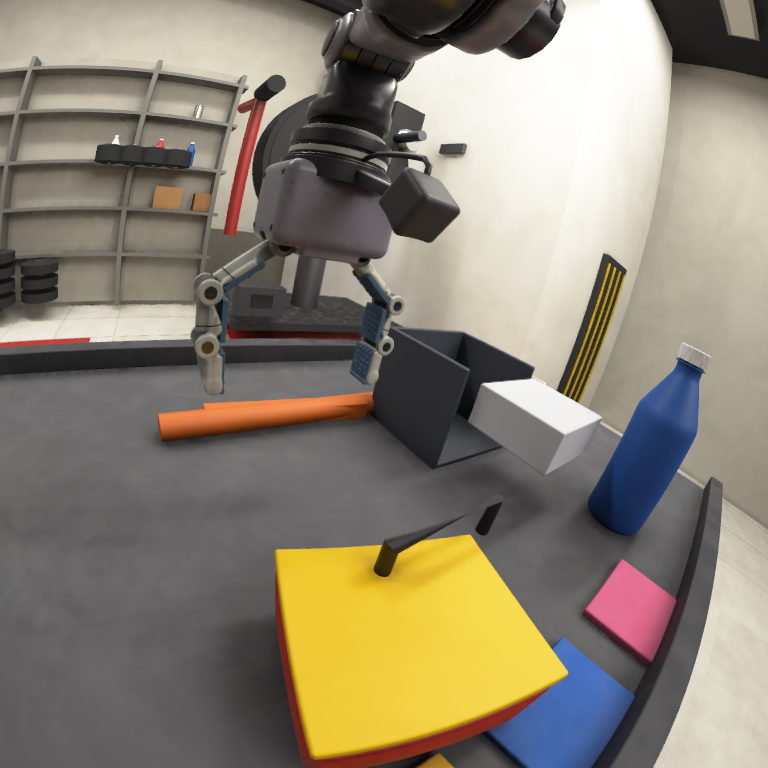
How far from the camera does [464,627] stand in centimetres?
14.4

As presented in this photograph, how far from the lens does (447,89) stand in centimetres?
201.5

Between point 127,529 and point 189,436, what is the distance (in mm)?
128

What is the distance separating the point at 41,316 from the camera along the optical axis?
2.34m

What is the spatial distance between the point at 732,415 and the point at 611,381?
130.4 cm

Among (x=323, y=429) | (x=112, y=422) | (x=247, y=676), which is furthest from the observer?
(x=323, y=429)

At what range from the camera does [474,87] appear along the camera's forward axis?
183.7cm

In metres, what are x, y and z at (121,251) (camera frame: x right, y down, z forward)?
(-2.519, -1.272, 2.715)

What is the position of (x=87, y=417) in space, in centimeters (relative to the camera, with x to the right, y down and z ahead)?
(-31.8, 3.6, 30.1)

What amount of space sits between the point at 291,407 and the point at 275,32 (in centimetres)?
497.5

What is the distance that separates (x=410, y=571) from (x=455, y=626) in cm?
4.0

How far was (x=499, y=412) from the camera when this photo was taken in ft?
1.10

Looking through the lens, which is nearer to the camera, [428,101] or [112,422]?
[112,422]

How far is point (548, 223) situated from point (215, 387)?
74.97 inches

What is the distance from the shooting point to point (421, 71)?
2181mm

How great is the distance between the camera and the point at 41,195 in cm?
205.7

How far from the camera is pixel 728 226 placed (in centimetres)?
199.6

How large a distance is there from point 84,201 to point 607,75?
4351 mm

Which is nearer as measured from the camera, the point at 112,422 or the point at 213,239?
the point at 112,422

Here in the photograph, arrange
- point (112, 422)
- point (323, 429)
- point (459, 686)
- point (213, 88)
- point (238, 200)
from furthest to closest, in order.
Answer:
point (213, 88)
point (238, 200)
point (323, 429)
point (112, 422)
point (459, 686)

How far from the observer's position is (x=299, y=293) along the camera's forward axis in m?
1.93

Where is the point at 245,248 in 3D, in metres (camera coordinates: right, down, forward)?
(-1.678, -1.642, 4.004)
